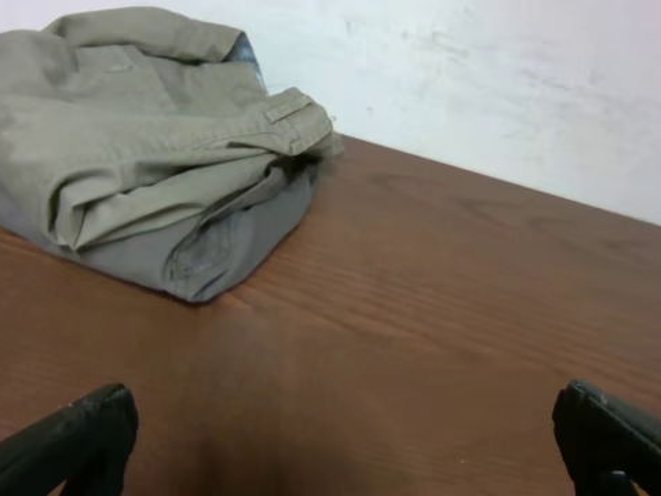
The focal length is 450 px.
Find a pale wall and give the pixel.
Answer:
[565, 95]

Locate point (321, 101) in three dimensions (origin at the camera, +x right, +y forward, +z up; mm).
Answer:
(-11, 585, 192)

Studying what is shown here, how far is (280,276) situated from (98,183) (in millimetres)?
144

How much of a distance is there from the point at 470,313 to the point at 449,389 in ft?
0.296

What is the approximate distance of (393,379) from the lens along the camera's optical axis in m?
0.305

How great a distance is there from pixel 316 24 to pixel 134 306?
401 millimetres

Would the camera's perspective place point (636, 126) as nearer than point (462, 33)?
No

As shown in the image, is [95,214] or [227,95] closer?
[95,214]

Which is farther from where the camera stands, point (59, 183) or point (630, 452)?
point (59, 183)

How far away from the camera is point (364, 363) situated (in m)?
0.310

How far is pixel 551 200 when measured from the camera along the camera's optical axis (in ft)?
2.011

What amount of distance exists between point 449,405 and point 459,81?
415 millimetres

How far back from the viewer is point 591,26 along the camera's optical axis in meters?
0.505

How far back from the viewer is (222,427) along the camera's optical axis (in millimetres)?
250

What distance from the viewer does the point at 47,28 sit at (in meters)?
0.376

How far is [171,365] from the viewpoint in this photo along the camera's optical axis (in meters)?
0.272

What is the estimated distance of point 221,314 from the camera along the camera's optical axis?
31.2 centimetres

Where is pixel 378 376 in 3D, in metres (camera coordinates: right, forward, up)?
(0.033, 0.303, -0.088)
